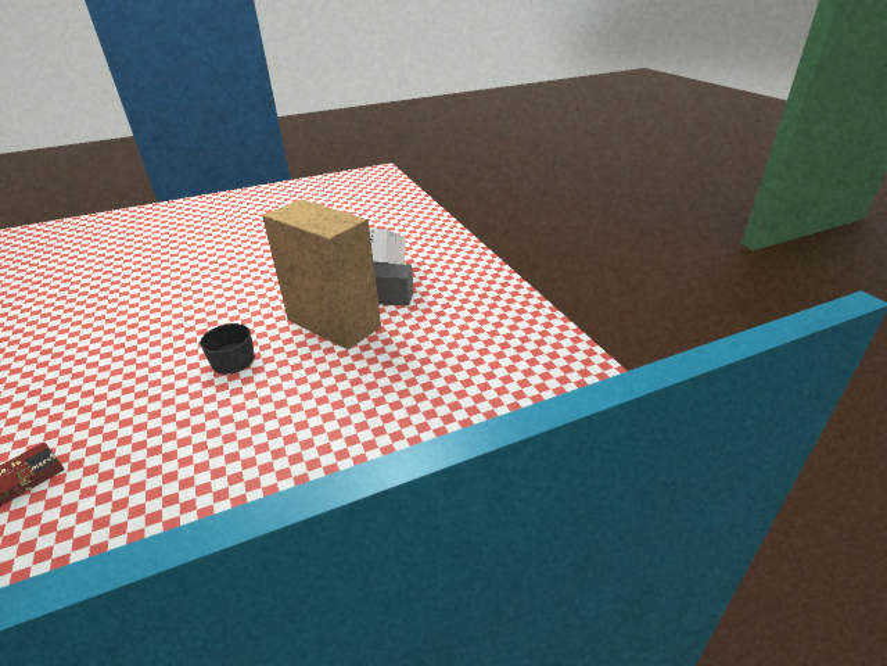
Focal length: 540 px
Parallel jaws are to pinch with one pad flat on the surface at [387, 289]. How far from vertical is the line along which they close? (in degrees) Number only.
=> 90
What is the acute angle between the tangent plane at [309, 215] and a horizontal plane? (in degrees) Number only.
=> 0
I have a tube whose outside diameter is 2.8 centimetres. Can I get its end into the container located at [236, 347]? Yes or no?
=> yes
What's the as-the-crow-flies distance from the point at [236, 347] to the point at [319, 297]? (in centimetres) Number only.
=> 11.2
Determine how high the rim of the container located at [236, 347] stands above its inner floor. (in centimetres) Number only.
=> 2.7
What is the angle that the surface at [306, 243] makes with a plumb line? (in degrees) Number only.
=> 0
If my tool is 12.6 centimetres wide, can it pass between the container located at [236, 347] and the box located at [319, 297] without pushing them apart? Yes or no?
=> no
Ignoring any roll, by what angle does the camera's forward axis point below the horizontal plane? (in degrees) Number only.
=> 36
